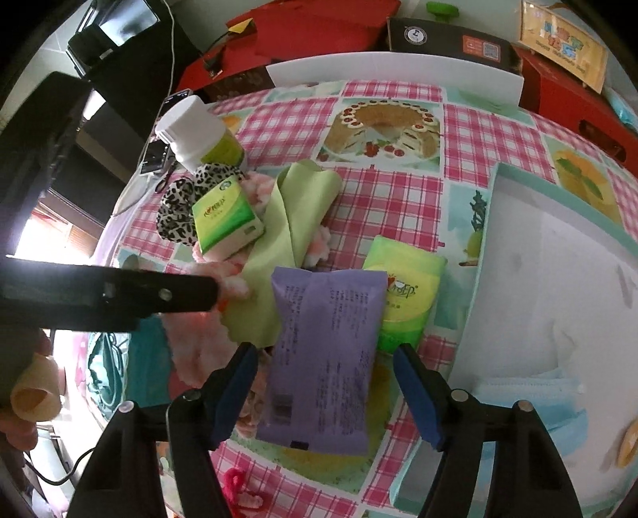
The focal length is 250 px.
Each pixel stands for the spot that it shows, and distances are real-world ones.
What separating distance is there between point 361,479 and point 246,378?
0.345ft

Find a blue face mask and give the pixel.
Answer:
(530, 399)

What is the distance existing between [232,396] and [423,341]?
0.111m

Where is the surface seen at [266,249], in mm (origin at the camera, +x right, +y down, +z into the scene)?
(-38, -21, 159)

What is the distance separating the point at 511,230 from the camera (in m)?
0.139

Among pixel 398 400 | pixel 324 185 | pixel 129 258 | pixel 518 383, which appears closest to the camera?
pixel 518 383

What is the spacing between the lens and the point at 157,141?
29.2cm

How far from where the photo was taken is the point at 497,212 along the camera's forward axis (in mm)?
145

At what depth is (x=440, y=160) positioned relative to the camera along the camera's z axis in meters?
0.178

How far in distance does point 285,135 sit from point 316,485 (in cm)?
32.6

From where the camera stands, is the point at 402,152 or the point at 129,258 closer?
the point at 402,152

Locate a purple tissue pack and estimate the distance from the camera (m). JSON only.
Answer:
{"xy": [323, 355], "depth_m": 0.111}

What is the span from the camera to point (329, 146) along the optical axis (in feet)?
0.705

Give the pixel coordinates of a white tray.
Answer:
(558, 279)

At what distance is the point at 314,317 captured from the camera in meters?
0.113

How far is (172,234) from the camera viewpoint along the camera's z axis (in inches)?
7.27

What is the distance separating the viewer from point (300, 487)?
0.407 ft

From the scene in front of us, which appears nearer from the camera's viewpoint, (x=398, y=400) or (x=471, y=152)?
(x=398, y=400)

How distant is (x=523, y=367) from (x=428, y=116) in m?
0.245

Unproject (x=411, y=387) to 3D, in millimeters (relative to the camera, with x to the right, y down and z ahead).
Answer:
(35, 43, 87)
